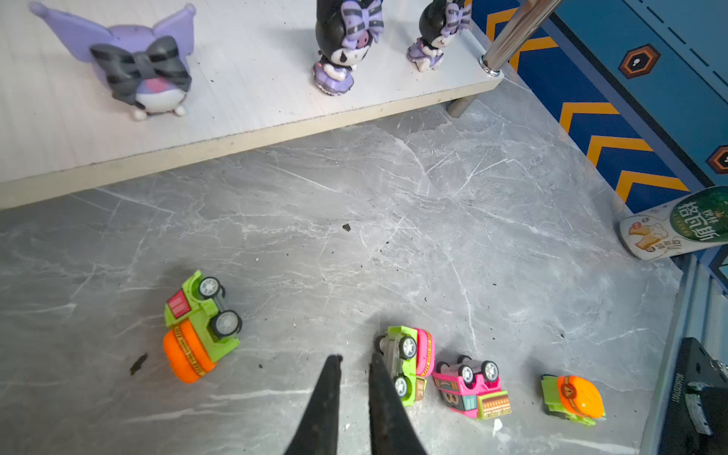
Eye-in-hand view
[INFO] closer to viewer point (248,121) vs the upturned pink car seen at (470,388): Point (248,121).
[INFO] further back: the tipped orange-green car seen at (201,327) or the bench seen at (433,236): The bench.
[INFO] point-to-point distance the orange-topped car seen at (573,400)–point (58,382): 34.0 centimetres.
[INFO] sensor-to-point (141,74) distance: 10.5 centimetres.
[INFO] farther one between the green-pink car seen at (410,362) and the orange-topped car seen at (573,400): The orange-topped car.
[INFO] depth of point (123,400): 13.7 centimetres.
[INFO] depth at point (87,384): 13.4 centimetres.
[INFO] point (165,113) distance from viewpoint: 13.8 centimetres.
